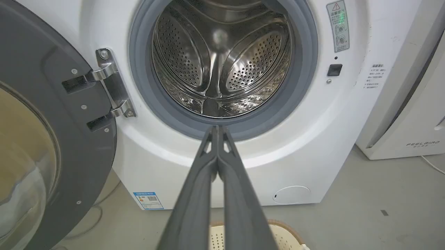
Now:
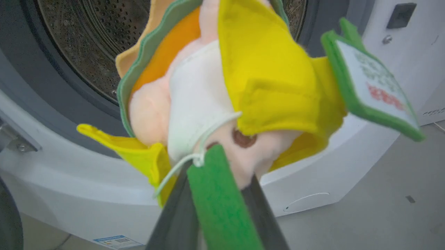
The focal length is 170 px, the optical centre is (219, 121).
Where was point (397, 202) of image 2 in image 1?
[370, 210]
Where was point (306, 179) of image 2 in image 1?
[288, 169]
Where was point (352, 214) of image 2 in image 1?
[330, 213]
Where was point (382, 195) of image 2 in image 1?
[358, 203]
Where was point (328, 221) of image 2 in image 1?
[309, 215]
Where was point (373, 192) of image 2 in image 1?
[351, 200]
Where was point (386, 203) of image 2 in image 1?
[360, 209]
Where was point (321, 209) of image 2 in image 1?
[304, 205]
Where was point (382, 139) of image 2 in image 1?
[339, 144]
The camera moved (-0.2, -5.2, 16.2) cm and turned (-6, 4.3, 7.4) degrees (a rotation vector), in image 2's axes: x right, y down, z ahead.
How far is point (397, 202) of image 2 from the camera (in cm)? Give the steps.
Same point in image 1: (370, 210)
Lens distortion: too large to triangulate
Depth ≈ 43.9 cm
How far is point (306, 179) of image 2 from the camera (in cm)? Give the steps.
Same point in image 1: (288, 169)
Lens distortion: small
With the camera's turn undone = (288, 169) rotated by (6, -4.3, -7.4) degrees = (276, 141)
Shift in y = 141 − 179 = -38 px
Pixels from centre = 141 − 121 = 20 px
Depth = (focal length × move down − pixels from centre × move ahead) ÷ shift = (170 × (-5.2) − 20 × 16.2) ÷ (-38) = (-884 − 324) ÷ (-38) = -1208 ÷ (-38) = 31.8 cm
